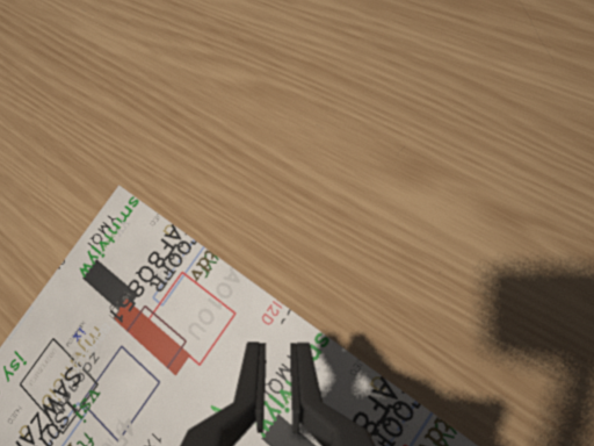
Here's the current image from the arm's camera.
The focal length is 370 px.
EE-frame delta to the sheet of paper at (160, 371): left: 0.06 m / down: 0.06 m / forward: 0.04 m
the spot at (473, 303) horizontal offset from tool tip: right: 0.09 m
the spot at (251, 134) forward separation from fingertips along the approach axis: 0.12 m
